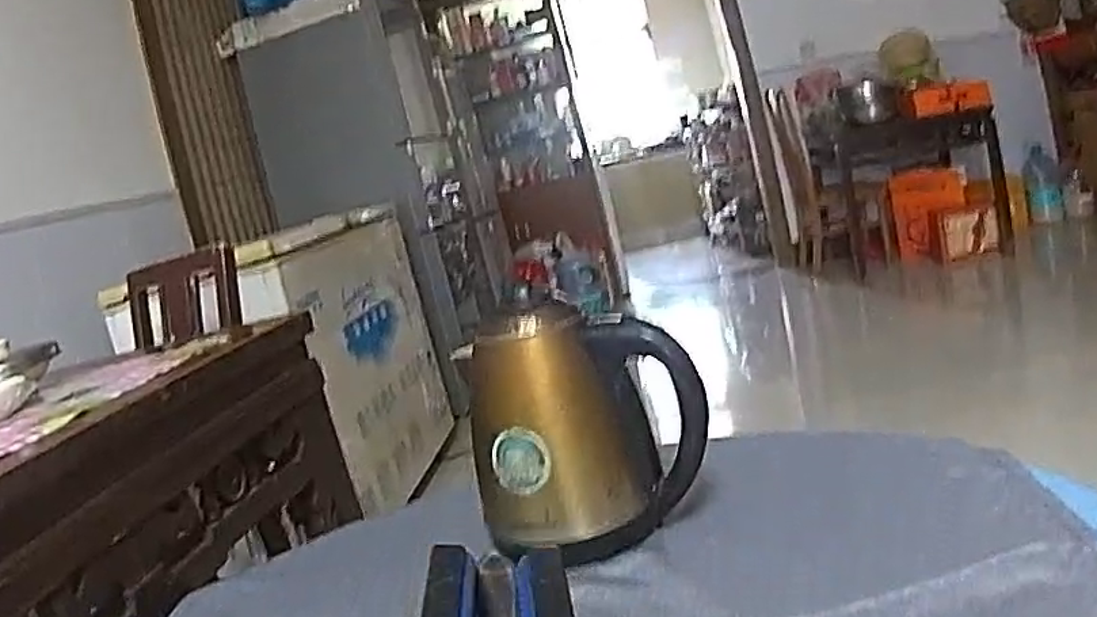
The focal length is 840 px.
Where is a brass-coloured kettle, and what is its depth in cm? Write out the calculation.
Position in the image: (571, 473)
Edge pixels: (586, 320), (594, 560)
Size in pixels = √((594 − 586)² + (560 − 320)²) = 240 px
Real size ≈ 19.5 cm
Distance = focal length × real size ÷ size in pixels = 840 × 19.5 ÷ 240 = 68.2 cm
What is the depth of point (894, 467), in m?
0.674
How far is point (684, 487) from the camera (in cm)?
67.3
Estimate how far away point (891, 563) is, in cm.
53.2
